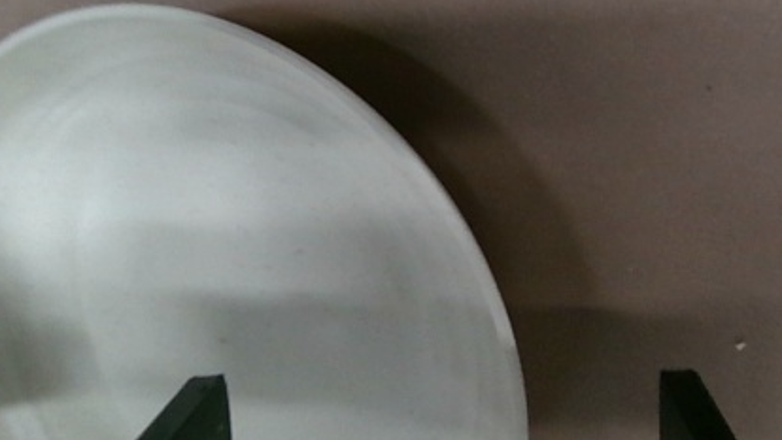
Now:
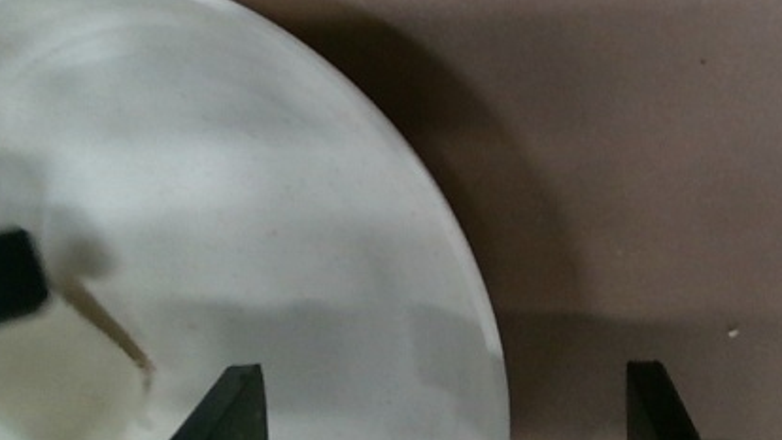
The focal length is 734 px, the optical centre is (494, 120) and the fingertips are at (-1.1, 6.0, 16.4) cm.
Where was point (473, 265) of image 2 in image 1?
[486, 264]
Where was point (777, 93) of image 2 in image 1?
[780, 115]
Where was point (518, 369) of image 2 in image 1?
[534, 362]
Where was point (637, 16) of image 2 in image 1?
[645, 43]
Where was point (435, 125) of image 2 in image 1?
[448, 138]
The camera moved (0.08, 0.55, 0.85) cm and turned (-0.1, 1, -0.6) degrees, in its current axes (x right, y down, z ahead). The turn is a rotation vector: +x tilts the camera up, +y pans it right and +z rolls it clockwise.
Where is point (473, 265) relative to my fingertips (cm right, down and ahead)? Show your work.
Same point in image 1: (486, 264)
Lens distortion: small
Corrected for the turn = (486, 264) rotated by (0.1, -1, 0.6) degrees = (472, 263)
Parallax in y = 263 − 265 = -2 px, too small to triangulate
Depth by eye ≈ 16.7 cm
Right of the camera = (x − centre x) × depth ÷ focal length = (473 − 494) × 16.7 ÷ 734 = -0.5 cm
Down from the camera = (y − centre y) × depth ÷ focal length = (265 − 120) × 16.7 ÷ 734 = 3.3 cm
Offset = (right, down, depth) − fingertips = (-0.5, 3.3, 16.7) − (-1.1, 6.0, 16.4) = (0.6, -2.7, 0.3) cm
If I closed now, would that point be between the fingertips? no
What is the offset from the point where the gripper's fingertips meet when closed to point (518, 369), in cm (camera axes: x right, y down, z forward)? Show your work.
Same point in image 1: (534, 362)
Lens distortion: small
Corrected for the turn = (534, 362) rotated by (0.1, -1, 0.6) degrees = (519, 361)
Parallax in y = 361 − 369 = -8 px, too small to triangulate
Depth by eye ≈ 18.3 cm
Right of the camera = (x − centre x) × depth ÷ focal length = (518 − 494) × 18.3 ÷ 734 = 0.6 cm
Down from the camera = (y − centre y) × depth ÷ focal length = (369 − 120) × 18.3 ÷ 734 = 6.2 cm
Offset = (right, down, depth) − fingertips = (0.6, 6.2, 18.3) − (-1.1, 6.0, 16.4) = (1.7, 0.2, 1.9) cm
If I closed now, would that point be between the fingertips? no
